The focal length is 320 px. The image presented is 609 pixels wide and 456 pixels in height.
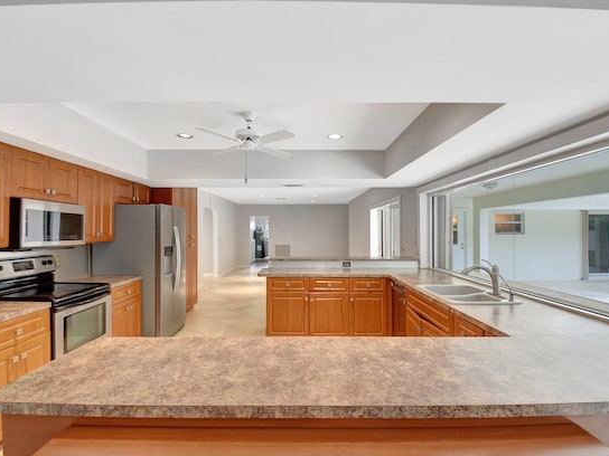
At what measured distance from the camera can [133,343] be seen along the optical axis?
53.8 inches

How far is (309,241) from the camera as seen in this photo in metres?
11.3

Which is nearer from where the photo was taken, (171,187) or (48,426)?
(48,426)

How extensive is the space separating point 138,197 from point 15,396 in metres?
3.92

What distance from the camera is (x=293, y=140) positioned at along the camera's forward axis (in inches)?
143

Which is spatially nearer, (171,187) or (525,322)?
(525,322)

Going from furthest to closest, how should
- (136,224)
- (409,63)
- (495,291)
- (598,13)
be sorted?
(136,224) → (495,291) → (409,63) → (598,13)

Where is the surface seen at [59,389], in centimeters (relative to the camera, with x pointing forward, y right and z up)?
(96, -73, -48)

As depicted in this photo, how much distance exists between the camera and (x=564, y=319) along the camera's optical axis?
1818 millimetres

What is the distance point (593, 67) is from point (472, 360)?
47.9 inches

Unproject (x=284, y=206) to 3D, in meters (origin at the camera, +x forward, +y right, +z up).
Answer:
(11.35, -0.69, 0.78)

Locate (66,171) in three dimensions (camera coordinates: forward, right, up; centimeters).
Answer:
(308, -227, 54)

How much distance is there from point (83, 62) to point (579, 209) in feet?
9.52

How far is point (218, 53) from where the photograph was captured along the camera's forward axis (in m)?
1.17

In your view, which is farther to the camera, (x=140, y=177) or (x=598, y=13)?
(x=140, y=177)

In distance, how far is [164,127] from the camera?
3190 millimetres

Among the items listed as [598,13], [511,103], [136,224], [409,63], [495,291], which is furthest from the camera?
[136,224]

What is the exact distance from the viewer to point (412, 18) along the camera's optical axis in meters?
0.97

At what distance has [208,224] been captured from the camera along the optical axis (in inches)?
359

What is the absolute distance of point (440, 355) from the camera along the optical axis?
1.20 meters

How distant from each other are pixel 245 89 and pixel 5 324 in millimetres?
2213

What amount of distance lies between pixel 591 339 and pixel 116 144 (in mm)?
4094

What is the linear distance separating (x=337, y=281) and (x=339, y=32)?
9.98 ft
